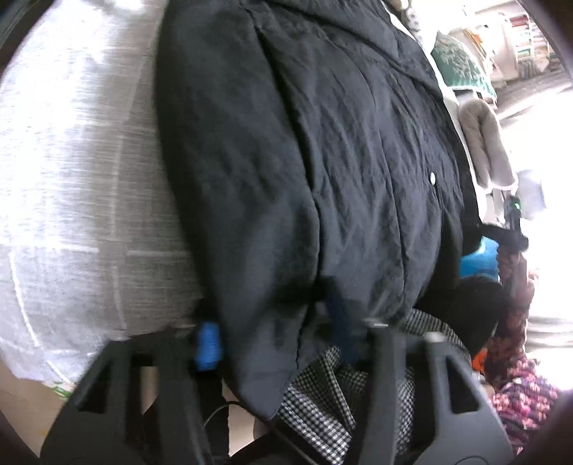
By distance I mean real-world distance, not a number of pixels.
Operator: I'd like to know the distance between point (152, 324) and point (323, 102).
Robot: That's roughly 15.7 cm.
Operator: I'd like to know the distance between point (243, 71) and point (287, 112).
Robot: That's roughly 3.4 cm.
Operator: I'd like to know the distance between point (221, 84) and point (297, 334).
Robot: That's roughly 13.9 cm.
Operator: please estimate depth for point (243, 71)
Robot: I'd estimate 9.4 cm.
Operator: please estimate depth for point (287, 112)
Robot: Point (287, 112) sits about 10.5 cm away.
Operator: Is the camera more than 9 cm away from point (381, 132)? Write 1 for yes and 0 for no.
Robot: 1
